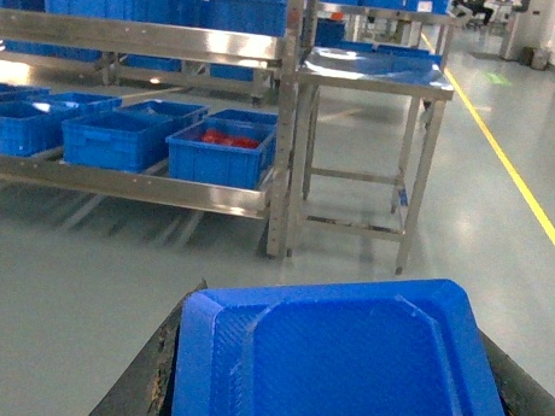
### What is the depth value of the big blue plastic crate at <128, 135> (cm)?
approximately 184.5 cm

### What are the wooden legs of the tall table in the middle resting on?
The legs are metal, not wooden; they rest on the floor.

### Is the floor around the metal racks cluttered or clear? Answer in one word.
Clear

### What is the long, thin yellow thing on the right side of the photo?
It is a yellow line marked on the floor.

